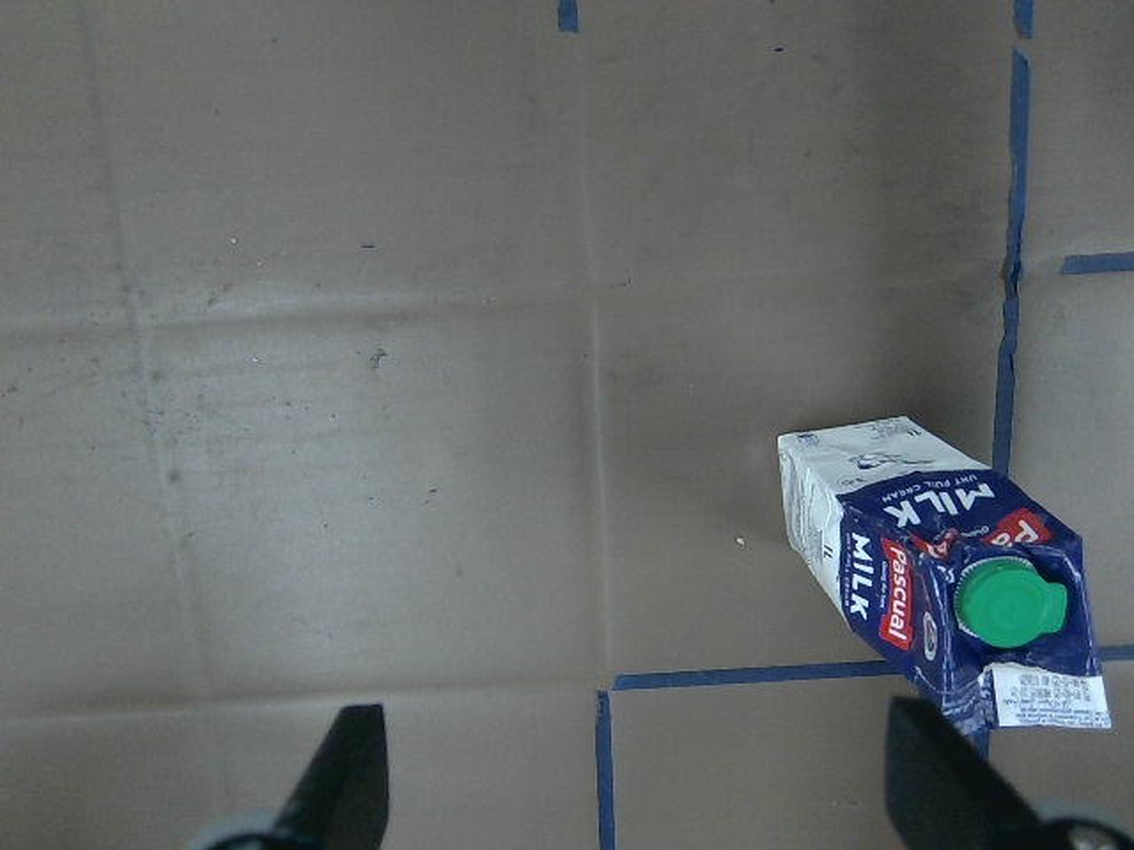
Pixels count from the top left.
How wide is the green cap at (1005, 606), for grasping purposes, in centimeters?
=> approx. 3.8 cm
